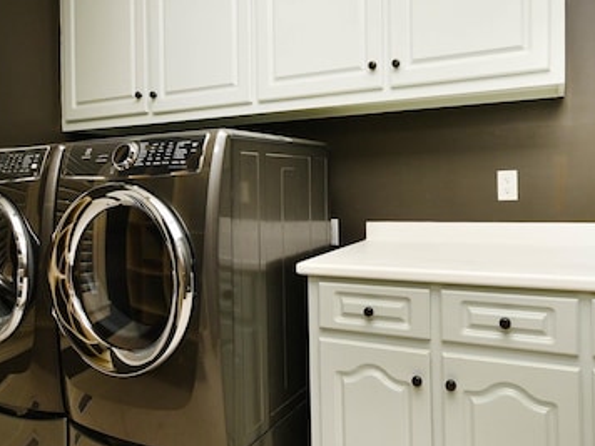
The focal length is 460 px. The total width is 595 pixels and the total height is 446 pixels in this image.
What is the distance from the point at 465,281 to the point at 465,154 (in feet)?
2.33

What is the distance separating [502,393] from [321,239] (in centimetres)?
87

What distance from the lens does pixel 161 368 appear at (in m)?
1.41

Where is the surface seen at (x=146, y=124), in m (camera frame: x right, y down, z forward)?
(-0.65, -0.44, 2.10)

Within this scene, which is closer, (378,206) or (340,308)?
(340,308)

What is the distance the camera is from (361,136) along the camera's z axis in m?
1.93

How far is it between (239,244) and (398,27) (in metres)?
0.89

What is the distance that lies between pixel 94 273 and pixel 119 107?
89 cm

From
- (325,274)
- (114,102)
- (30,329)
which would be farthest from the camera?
(114,102)

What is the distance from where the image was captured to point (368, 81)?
1546mm

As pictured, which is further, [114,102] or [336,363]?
[114,102]

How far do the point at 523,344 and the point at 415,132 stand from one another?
96 centimetres

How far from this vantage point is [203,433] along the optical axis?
138 centimetres

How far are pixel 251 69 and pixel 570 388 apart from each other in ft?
4.84

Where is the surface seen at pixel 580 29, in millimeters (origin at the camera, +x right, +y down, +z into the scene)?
(1017, -696, 1469)

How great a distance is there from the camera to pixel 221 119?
2.03 meters

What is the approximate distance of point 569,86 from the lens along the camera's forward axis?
151cm

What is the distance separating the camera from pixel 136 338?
57.7 inches

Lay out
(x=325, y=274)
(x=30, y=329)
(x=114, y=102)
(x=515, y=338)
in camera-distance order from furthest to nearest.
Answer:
(x=114, y=102), (x=30, y=329), (x=325, y=274), (x=515, y=338)

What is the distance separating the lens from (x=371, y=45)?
1522mm

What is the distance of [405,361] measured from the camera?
4.38 feet

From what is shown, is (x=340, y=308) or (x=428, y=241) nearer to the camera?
(x=340, y=308)

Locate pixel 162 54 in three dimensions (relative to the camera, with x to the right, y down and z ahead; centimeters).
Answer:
(-55, -71, 195)
